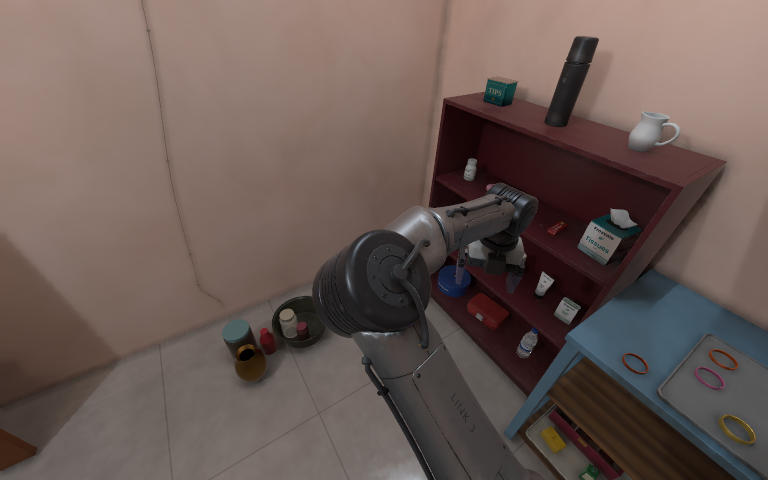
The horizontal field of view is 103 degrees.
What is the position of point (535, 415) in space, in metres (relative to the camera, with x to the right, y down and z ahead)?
(0.681, 0.789, 1.392)

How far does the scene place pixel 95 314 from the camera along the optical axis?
1438mm

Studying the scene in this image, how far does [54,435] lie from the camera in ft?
4.45

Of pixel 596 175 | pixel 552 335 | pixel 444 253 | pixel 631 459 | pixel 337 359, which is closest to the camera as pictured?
pixel 444 253

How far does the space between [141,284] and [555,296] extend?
1.97 m

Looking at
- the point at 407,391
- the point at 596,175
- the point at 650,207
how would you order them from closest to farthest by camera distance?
the point at 407,391
the point at 650,207
the point at 596,175

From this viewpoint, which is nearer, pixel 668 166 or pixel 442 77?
pixel 668 166

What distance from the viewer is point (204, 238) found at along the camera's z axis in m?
1.52

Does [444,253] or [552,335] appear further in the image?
[552,335]

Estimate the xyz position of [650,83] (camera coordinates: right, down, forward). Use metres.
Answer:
(0.857, -0.503, 0.996)

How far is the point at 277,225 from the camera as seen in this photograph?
67.33 inches

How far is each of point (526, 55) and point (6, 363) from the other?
2.60 metres

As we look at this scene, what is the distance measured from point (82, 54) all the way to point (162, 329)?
4.260 feet

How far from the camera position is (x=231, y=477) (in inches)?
49.54

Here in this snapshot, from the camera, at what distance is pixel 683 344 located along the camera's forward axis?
0.90m

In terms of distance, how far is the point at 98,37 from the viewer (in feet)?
3.21

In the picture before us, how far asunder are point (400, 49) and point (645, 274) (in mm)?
1444

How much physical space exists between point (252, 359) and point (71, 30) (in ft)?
4.46

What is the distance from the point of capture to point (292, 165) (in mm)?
1567

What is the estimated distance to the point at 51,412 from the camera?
142.8 cm

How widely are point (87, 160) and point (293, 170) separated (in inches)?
30.32

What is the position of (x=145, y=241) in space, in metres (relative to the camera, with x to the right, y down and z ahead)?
(-1.066, 0.007, 1.384)

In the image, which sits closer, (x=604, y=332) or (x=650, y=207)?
(x=604, y=332)
